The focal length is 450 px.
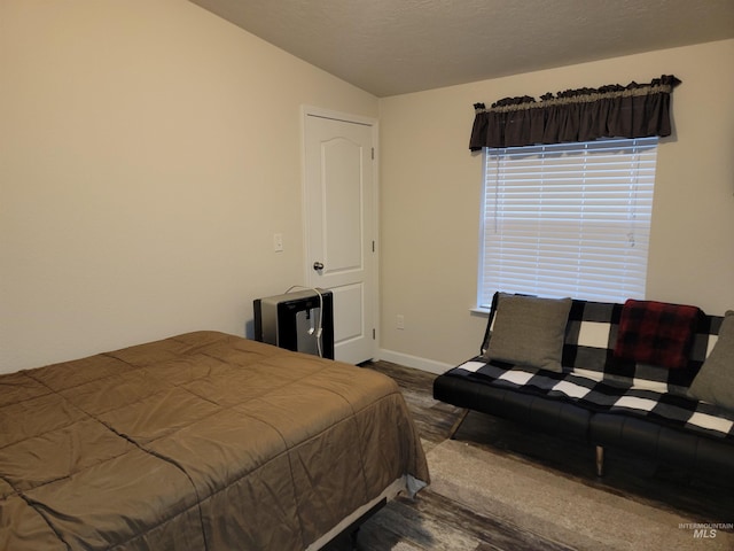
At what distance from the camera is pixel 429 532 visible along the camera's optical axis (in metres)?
1.98

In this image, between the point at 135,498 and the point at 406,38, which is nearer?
the point at 135,498

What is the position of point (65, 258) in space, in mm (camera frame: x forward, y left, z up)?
(2197, 1472, 81)

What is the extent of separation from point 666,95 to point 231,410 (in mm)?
2852

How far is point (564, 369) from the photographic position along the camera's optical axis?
284cm

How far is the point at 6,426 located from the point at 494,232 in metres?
3.08

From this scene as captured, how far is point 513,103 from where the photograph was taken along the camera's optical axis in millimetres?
3145

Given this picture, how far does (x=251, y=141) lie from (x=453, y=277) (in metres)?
1.86

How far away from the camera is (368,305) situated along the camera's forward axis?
13.3 ft

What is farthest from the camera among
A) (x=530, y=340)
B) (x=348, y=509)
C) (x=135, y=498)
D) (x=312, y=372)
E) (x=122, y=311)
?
(x=530, y=340)

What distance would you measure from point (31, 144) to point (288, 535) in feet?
6.63

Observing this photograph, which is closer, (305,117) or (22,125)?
(22,125)

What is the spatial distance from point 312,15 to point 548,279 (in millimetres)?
2339

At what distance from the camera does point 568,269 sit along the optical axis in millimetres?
3166

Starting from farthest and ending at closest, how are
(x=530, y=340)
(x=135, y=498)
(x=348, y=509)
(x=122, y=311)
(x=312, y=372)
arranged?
1. (x=530, y=340)
2. (x=122, y=311)
3. (x=312, y=372)
4. (x=348, y=509)
5. (x=135, y=498)

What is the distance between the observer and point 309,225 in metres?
3.41

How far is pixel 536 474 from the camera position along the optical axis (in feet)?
7.83

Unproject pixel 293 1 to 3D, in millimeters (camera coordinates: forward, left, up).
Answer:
(2471, 407, 1503)

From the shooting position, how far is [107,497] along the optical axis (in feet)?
3.64

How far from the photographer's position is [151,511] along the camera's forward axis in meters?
1.11

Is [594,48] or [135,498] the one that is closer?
[135,498]

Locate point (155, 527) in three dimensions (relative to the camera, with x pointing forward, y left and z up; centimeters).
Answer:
(111, 52, -62)

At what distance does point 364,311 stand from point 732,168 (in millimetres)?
2710
